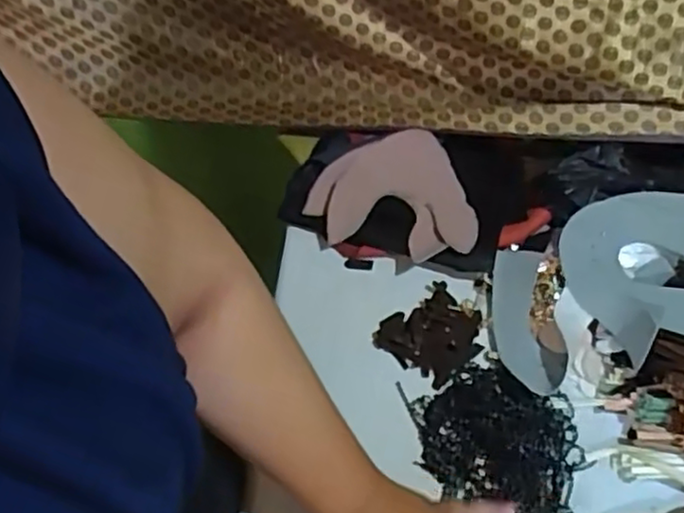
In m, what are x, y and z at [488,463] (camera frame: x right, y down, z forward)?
(0.137, 0.193, 0.630)

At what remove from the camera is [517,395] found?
2.184 feet

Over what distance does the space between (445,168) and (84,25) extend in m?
0.484

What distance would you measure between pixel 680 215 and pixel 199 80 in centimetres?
61.2

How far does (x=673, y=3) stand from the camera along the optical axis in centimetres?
71.4

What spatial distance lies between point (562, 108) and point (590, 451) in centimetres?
39.7

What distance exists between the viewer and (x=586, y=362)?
0.700 metres

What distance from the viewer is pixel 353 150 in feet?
2.620

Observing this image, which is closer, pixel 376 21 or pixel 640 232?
pixel 640 232

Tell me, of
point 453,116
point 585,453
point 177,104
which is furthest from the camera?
point 177,104

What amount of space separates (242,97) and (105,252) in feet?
2.113

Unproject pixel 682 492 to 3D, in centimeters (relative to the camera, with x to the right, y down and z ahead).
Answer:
(32.1, 22.2, 63.0)

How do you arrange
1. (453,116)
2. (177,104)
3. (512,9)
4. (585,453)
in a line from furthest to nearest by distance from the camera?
(177,104), (453,116), (512,9), (585,453)

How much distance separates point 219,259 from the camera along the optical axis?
44.8 centimetres

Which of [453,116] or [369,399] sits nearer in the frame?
[369,399]

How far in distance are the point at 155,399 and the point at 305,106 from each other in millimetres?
646

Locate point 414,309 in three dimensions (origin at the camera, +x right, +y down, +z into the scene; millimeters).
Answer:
(78, 57, 727)

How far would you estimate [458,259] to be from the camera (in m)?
0.737

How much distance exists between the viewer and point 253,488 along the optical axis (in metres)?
0.614

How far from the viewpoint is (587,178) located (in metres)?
0.756

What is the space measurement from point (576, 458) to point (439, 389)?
0.479 feet

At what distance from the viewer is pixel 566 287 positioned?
730 millimetres

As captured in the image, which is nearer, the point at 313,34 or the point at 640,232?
the point at 640,232
